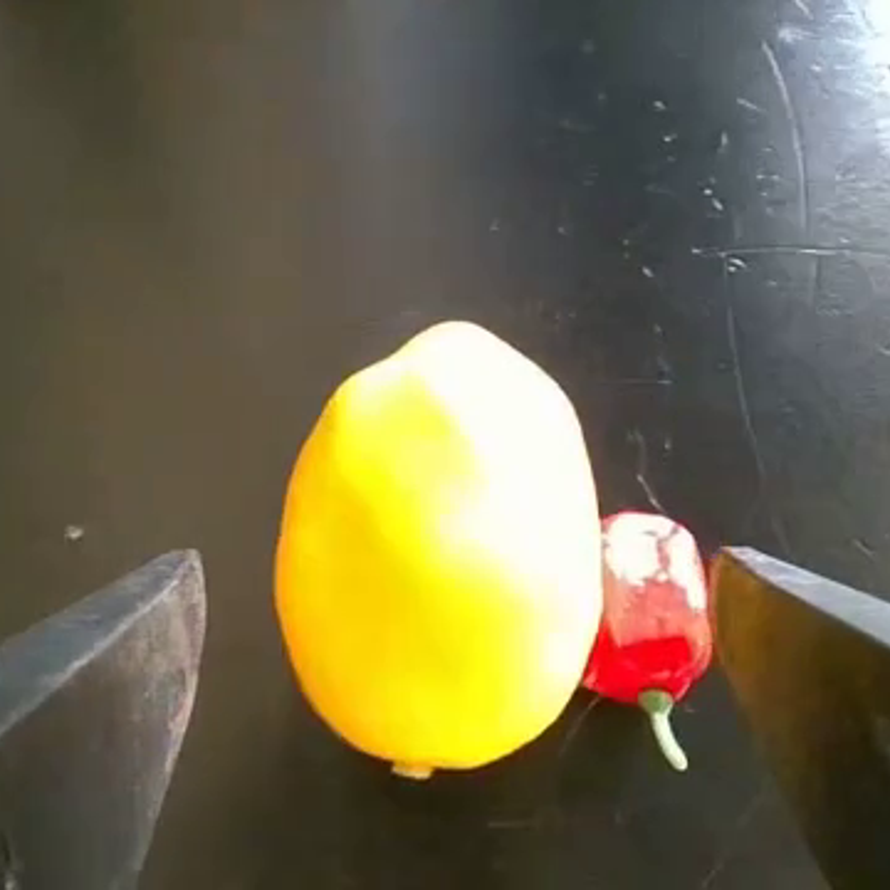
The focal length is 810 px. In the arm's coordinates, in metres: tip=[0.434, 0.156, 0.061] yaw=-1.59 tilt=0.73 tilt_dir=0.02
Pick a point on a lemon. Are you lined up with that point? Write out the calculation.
Lemon: at (438, 550)
Spot straight below the gripper: (467, 602)
Offset right in the picture ≈ -0.005 m
Offset up in the picture ≈ 0.008 m
Picture right, in the arm's axes = (cos(yaw), sin(yaw)) = (cos(-1.59), sin(-1.59)) = (-0.019, -1.000)
Picture up, in the arm's axes = (-sin(yaw), cos(yaw)) = (1.000, -0.019)
Move = offset right * picture right + offset up * picture up = -0.005 * (-0.019, -1.000) + 0.008 * (1.000, -0.019) = (0.008, 0.005) m
New position = tip + move = (0.434, 0.156) + (0.008, 0.005) = (0.442, 0.161) m
Length of the move = sqrt(0.008^2 + 0.005^2) = 0.009 m
Lined up (within 0.02 m)? 0.009 < 0.02, so yes
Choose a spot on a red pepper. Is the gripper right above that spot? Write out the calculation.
Red pepper: at (648, 609)
Spot straight below the gripper: (467, 602)
Offset right in the picture ≈ 0.035 m
Offset up in the picture ≈ 0.004 m
Picture right, in the arm's axes = (cos(yaw), sin(yaw)) = (cos(-1.59), sin(-1.59)) = (-0.019, -1.000)
Picture up, in the arm's axes = (-sin(yaw), cos(yaw)) = (1.000, -0.019)
Move = offset right * picture right + offset up * picture up = 0.035 * (-0.019, -1.000) + 0.004 * (1.000, -0.019) = (0.003, -0.035) m
New position = tip + move = (0.434, 0.156) + (0.003, -0.035) = (0.437, 0.121) m
Length of the move = sqrt(0.003^2 + (-0.035)^2) = 0.035 m
Lined up (within 0.02 m)? 0.035 >= 0.02, so no
